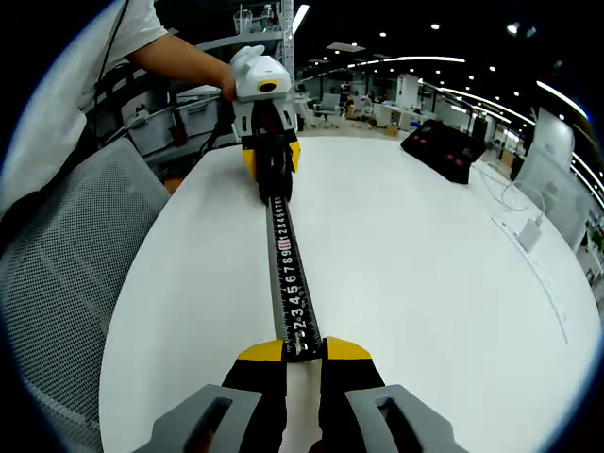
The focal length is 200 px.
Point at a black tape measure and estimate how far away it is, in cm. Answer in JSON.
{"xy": [294, 313], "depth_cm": 13.4}
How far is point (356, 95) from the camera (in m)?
4.405
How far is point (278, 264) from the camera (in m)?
0.172
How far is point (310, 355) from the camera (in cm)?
10.9
